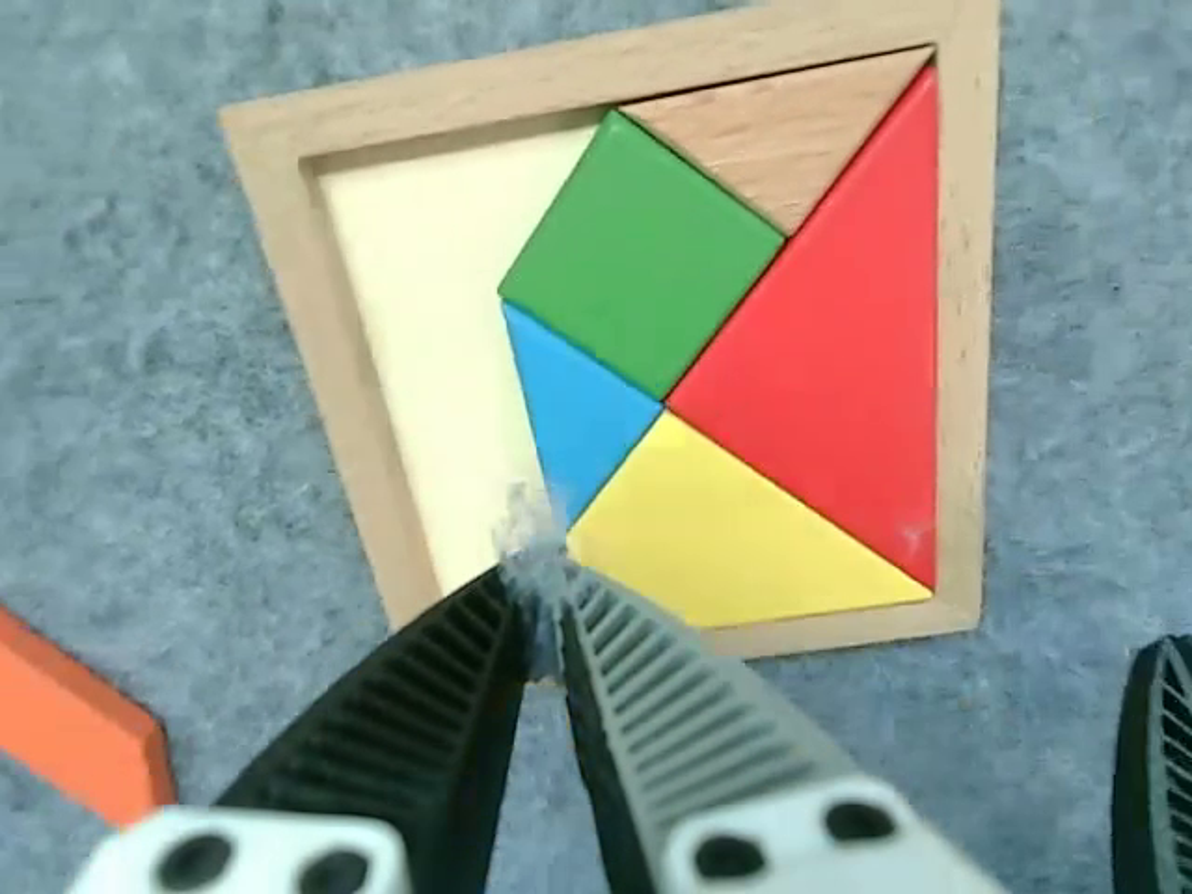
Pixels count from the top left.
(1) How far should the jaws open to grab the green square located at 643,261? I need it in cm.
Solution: 3.4 cm
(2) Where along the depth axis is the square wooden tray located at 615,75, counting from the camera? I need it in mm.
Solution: 128 mm
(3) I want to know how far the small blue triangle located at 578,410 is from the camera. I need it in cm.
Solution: 15.0 cm
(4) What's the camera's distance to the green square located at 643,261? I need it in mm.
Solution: 139 mm
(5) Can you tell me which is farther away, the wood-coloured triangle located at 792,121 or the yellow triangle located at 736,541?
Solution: the yellow triangle
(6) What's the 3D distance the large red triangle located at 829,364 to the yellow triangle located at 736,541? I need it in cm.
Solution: 3.8 cm
